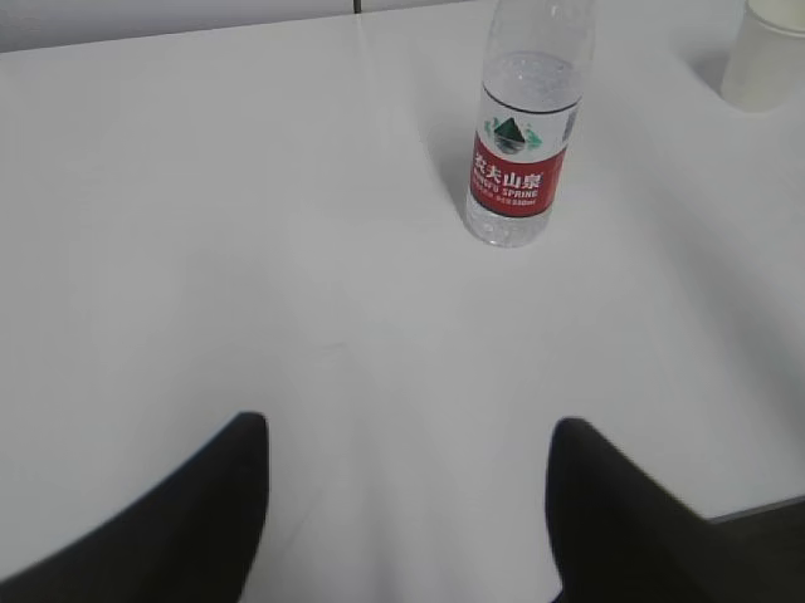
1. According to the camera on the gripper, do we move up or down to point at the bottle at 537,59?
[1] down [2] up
[2] up
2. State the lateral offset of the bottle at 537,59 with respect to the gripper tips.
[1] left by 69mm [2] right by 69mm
[2] right by 69mm
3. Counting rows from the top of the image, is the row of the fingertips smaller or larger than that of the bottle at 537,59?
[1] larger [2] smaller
[1] larger
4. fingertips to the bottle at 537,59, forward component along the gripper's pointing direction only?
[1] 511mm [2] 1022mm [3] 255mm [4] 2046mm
[3] 255mm
